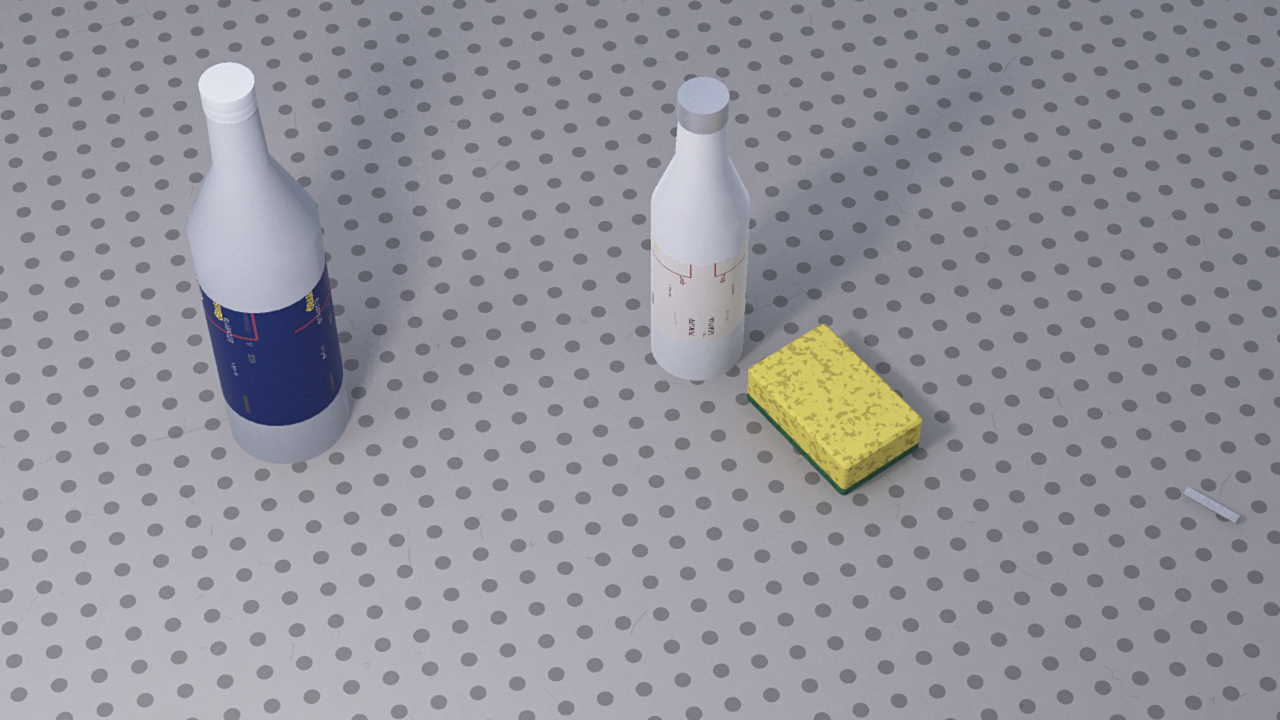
### What distance is the spot at pixel x=303, y=443 from the camera at? No need to be exact. Write numbers in words.
One hundred fifty-four centimetres

### Tell me the distance from the viewpoint to the bottle at x=264, y=285. No need to be exact. Write numbers in words.
One hundred forty-two centimetres

### the depth at the sponge at x=834, y=409? No need to be exact. Write numbers in words.
One hundred fifty-four centimetres

### Depth to the spot at pixel x=1150, y=643, please. No need to be exact. Write numbers in words.
One hundred forty-seven centimetres

### What's the range from the camera to the spot at pixel x=332, y=238? No need to be exact. Write numbers in words.
One hundred sixty-seven centimetres

### What's the depth of the spot at pixel x=273, y=91 in this frame? No need to be exact. Write numbers in words.
One hundred seventy-six centimetres

